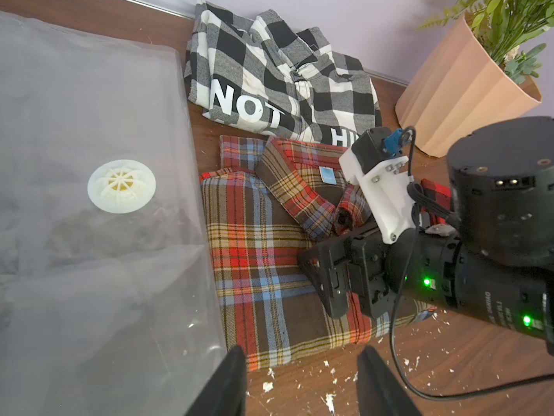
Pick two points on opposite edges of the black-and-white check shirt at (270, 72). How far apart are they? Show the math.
True size ≈ 28.6 cm
Edges: (185, 57), (375, 92)
Size in pixels = √((375 − 185)² + (92 − 57)²) = 193 px
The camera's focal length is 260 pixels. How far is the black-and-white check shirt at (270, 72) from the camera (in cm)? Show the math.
Distance = focal length × true size / size in pixels = 260 × 28.6 / 193 = 38.5 cm
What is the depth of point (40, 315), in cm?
19.0
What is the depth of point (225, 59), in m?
0.324
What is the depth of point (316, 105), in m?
0.407
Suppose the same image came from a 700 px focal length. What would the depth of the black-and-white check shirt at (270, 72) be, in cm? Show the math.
Distance = focal length × true size / size in pixels = 700 × 28.6 / 193 = 103.7 cm
